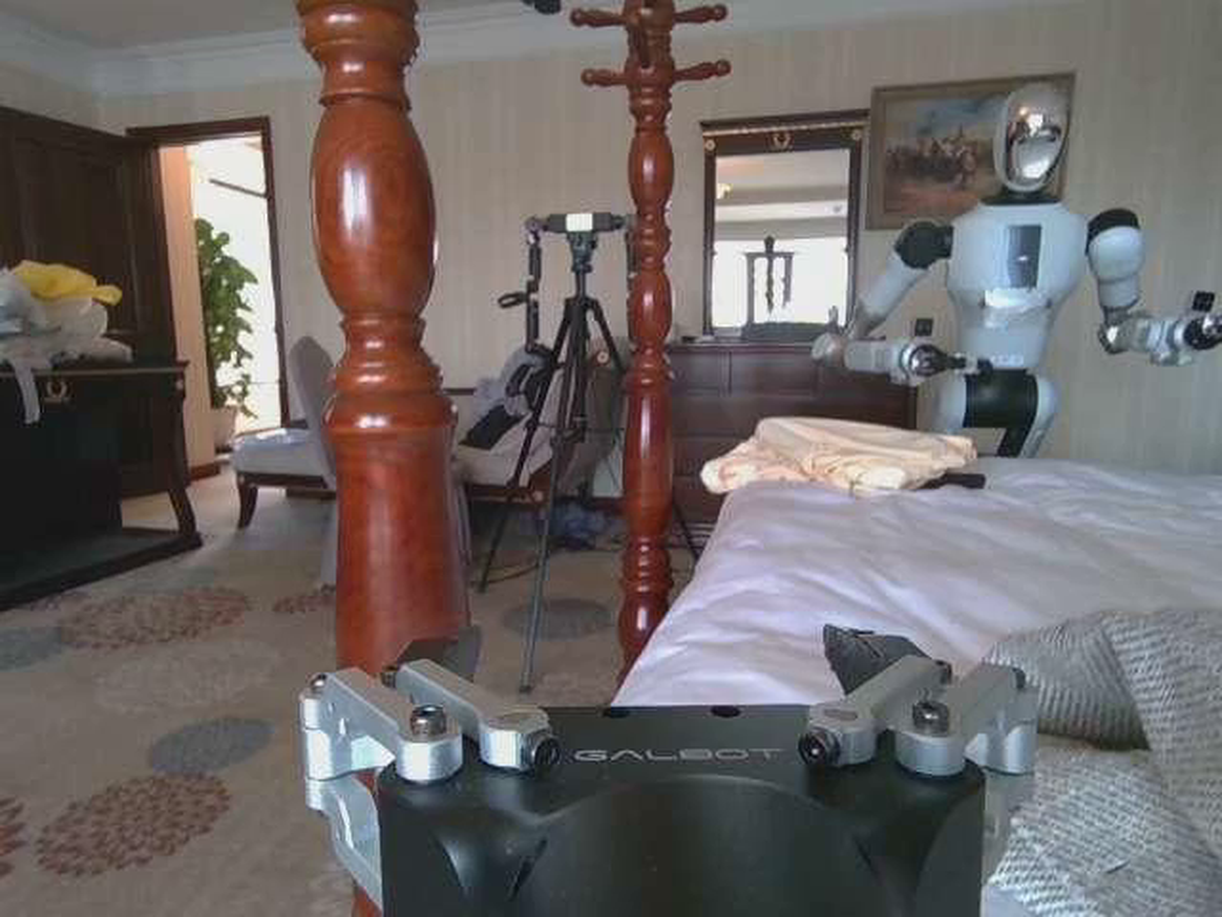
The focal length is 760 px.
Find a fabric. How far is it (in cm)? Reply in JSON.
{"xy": [854, 457], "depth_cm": 136.4}
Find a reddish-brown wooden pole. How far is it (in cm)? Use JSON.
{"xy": [652, 75], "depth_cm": 126.5}
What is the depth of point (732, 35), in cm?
343.1
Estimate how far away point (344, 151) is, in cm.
46.1
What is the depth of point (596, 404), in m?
3.433
